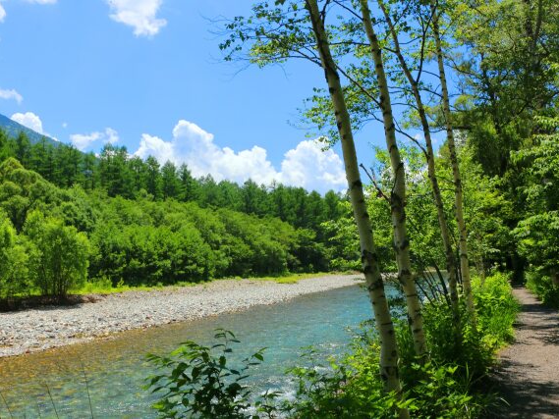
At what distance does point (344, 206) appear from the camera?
433 inches

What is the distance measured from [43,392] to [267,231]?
61.7 meters

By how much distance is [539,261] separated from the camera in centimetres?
1684

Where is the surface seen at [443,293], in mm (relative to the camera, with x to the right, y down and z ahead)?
(3937, 2033, 10320)

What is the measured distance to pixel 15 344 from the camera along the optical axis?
16.1m

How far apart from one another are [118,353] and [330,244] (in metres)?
66.9

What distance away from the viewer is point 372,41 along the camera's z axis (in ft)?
16.7

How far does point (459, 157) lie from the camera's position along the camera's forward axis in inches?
534

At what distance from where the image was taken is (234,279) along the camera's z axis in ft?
182

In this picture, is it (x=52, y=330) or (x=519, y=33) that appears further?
(x=52, y=330)

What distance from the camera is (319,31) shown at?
3.60 meters

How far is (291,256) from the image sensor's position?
7054 centimetres

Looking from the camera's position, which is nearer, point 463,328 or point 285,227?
point 463,328

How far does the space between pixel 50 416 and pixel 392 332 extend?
8720mm

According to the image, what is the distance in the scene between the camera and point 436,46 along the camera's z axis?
8.05 metres

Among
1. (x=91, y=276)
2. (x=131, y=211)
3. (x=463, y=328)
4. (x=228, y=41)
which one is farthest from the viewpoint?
(x=131, y=211)

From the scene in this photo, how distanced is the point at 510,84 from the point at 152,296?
30.7 meters

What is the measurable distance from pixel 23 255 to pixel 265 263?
1687 inches

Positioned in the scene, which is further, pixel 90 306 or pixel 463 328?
pixel 90 306

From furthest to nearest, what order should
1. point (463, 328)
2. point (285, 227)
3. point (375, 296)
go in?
point (285, 227) → point (463, 328) → point (375, 296)

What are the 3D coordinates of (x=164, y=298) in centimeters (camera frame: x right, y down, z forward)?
(-933, 725, 3401)

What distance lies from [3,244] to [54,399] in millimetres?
18144

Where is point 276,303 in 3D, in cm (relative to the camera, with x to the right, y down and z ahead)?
(-24, 721, 3235)
